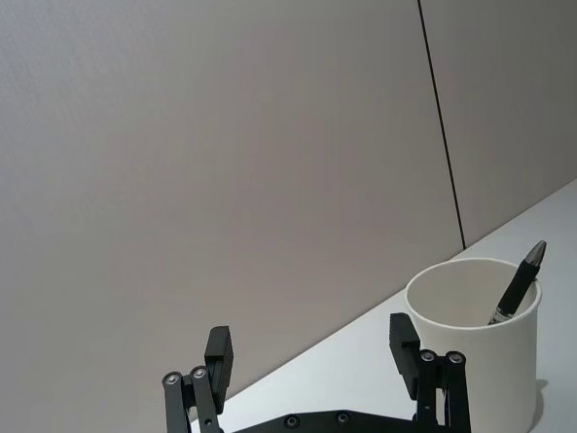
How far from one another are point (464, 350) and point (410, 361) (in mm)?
102

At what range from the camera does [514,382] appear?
0.801 ft

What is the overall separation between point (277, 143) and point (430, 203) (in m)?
0.226

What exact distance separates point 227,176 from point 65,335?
188 mm

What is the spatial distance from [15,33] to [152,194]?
0.148m

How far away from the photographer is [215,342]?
16.6 centimetres

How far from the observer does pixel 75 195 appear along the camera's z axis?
304 millimetres

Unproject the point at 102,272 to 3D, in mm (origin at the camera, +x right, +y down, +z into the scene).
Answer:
(-154, 47, 321)

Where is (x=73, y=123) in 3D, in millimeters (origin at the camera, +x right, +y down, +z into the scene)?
(-166, -72, 295)

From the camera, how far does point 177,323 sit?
14.09 inches

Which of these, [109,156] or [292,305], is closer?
[109,156]

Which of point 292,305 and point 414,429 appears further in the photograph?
point 292,305

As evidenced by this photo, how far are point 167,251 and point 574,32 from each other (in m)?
0.646

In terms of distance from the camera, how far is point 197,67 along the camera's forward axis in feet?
1.082

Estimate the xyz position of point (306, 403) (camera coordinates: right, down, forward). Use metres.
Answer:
(0.016, 0.172, 0.357)

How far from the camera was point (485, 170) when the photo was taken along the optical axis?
51.8cm

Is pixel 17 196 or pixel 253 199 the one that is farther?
pixel 253 199

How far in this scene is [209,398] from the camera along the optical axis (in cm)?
14.6

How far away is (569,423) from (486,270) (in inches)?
4.54

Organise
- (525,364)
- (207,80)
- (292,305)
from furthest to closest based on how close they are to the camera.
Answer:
(292,305)
(207,80)
(525,364)

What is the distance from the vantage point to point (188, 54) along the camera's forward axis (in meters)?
0.325

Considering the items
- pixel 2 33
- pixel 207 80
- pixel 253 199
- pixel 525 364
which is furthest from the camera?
pixel 253 199

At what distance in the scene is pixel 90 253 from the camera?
31.5 centimetres
